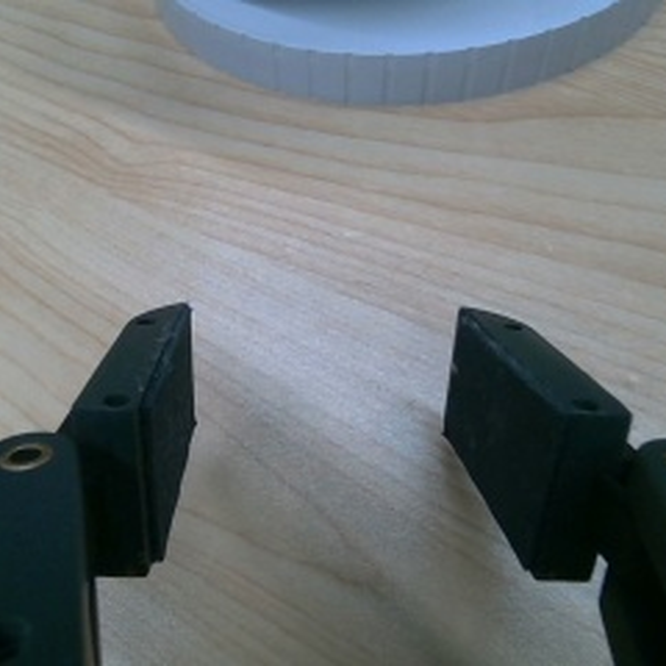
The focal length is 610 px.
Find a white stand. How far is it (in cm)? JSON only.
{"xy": [345, 51], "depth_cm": 15.2}
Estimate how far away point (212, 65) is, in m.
0.178
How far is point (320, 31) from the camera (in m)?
0.159
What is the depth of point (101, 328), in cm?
13.3
